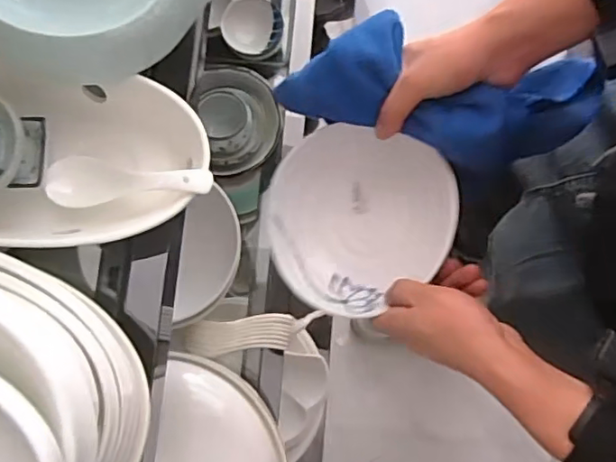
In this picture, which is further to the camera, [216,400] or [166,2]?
[216,400]

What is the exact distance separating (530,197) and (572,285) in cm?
15.6

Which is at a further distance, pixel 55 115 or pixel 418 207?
pixel 418 207

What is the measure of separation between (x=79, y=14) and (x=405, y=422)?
125.3 centimetres

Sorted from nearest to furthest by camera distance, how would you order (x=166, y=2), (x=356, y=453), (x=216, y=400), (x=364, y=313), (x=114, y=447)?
(x=114, y=447) → (x=166, y=2) → (x=364, y=313) → (x=216, y=400) → (x=356, y=453)

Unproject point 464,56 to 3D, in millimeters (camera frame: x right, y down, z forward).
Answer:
(122, -136, 454)

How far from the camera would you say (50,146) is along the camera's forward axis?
1.498 ft

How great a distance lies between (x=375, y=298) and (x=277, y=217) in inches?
4.84

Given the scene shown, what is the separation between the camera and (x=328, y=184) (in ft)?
1.858

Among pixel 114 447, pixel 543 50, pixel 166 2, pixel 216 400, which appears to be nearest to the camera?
pixel 114 447

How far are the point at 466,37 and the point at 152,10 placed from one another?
0.236 metres

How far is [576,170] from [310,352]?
60.5 cm

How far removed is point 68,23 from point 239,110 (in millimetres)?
382

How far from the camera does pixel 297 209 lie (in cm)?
56.5

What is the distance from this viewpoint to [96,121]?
45.3 cm

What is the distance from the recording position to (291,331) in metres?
0.766

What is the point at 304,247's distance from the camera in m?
0.564

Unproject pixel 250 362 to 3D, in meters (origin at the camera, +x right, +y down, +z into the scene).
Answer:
(-0.087, 0.198, 0.862)

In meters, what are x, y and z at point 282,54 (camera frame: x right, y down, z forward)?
(-0.038, -0.261, 0.849)

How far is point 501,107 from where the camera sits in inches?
18.35

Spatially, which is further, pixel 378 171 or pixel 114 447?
pixel 378 171

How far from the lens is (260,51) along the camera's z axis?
80.3 centimetres

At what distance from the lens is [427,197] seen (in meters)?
0.565
